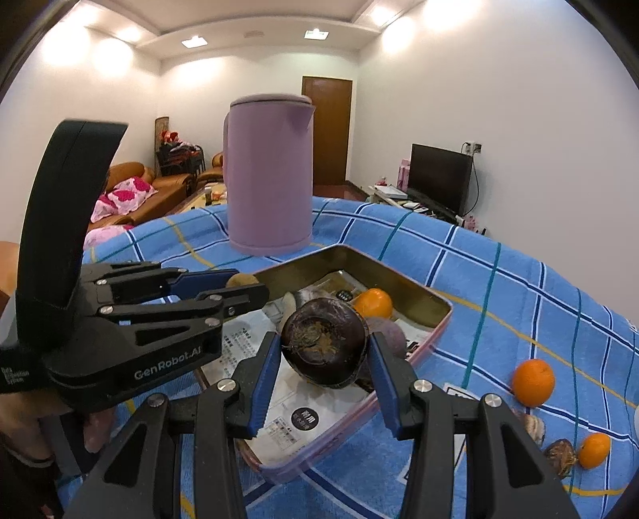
Operator: Is it true that the tall pink kettle is closer to the camera than the dark brown round fruit at pixel 324,337?
Robot: no
Operator: If a gradient fades the image to black at its bottom edge, which of the dark brown round fruit at pixel 324,337 or the tall pink kettle would be dimmed more?
Robot: the dark brown round fruit
